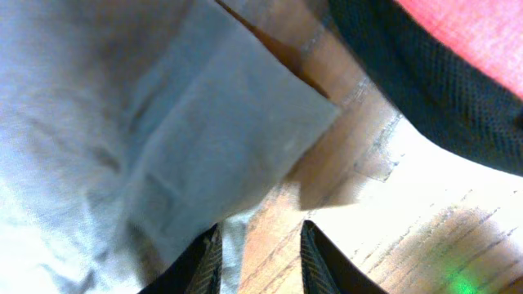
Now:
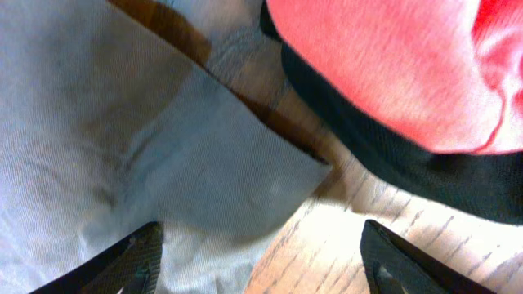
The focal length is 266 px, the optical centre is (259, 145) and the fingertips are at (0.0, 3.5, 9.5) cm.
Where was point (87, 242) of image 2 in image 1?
[92, 205]
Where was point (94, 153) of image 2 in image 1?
[92, 106]
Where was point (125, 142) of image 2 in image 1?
[127, 96]
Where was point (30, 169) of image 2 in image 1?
[19, 121]
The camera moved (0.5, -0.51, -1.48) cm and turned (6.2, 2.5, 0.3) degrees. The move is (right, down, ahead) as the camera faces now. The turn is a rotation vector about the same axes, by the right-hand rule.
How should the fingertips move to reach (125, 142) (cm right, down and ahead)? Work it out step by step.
Same point in image 1: (127, 96)
Lens distortion: small
Without the rotation = (127, 96) rotated by (-6.2, -2.5, -0.3) degrees = (114, 125)
Shift in y = 125 − 142 = -17 px
Pixels from centre = 125 − 145 = -20 px
Depth = (focal length × move down − pixels from centre × move ahead) / shift = (266 × (-0.51) − (-20) × (-1.48)) / (-17) = (-135.66 − 29.6) / (-17) = -165.26 / (-17) = 9.7 cm
Right of the camera = (x − centre x) × depth / focal length = (125 − 259) × 9.7 / 266 = -4.9 cm
Down from the camera = (y − centre y) × depth / focal length = (142 − 145) × 9.7 / 266 = -0.1 cm
From the fingertips = (right, down, depth) − fingertips = (-4.9, -0.1, 9.7) − (0.0, 3.5, 9.5) = (-4.9, -3.6, 0.2) cm
Between the fingers? no
